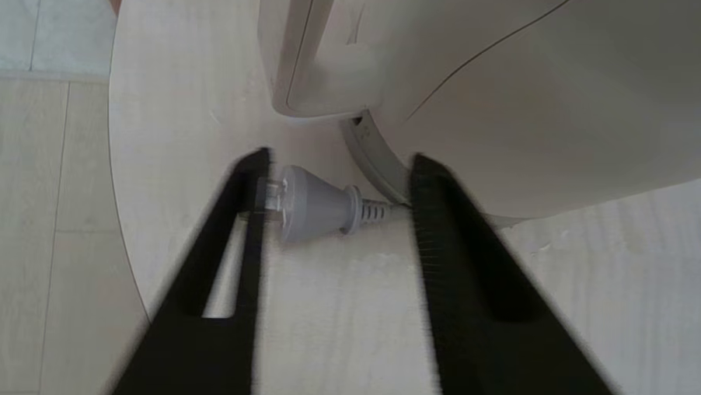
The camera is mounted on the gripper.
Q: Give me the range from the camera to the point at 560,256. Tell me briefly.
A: I'd say 29.7 centimeters.
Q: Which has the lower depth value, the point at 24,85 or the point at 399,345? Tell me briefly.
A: I'd say the point at 399,345.
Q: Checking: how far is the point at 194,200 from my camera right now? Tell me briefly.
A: Approximately 25.2 centimeters.
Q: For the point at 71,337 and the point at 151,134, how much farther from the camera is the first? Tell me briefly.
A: Around 64.9 centimeters deeper.
